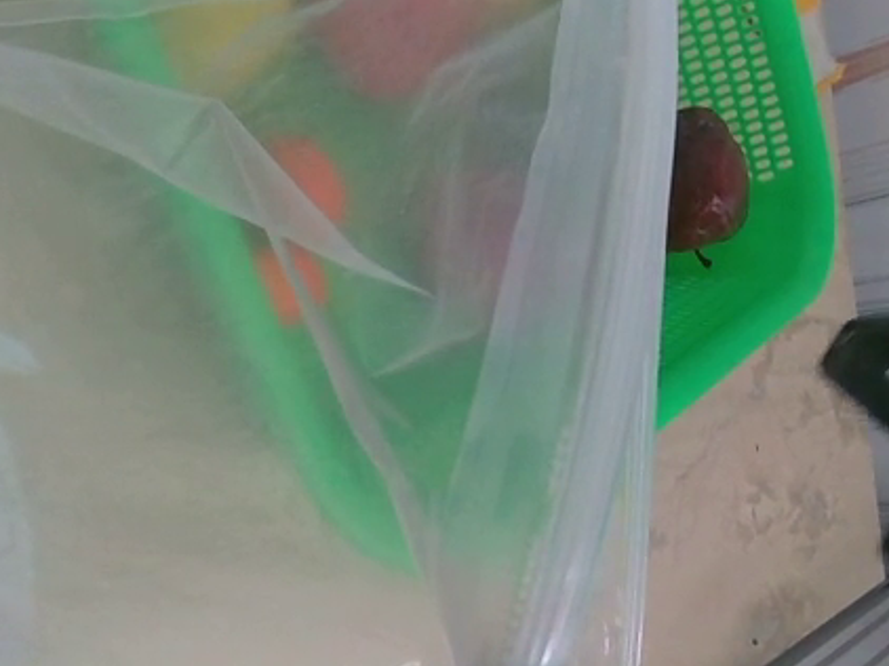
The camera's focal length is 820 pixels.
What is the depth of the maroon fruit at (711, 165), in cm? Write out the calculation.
Physical size ≈ 7.1 cm
Edges: (705, 246), (716, 113)
Apparent size = sqrt((716 - 705)^2 + (246 - 113)^2) = 133 px
Distance from the camera = focal length * physical size / apparent size = 820 * 7.1 / 133 = 43.8 cm
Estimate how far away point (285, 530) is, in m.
0.331
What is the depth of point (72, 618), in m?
0.285
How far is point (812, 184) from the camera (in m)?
0.464
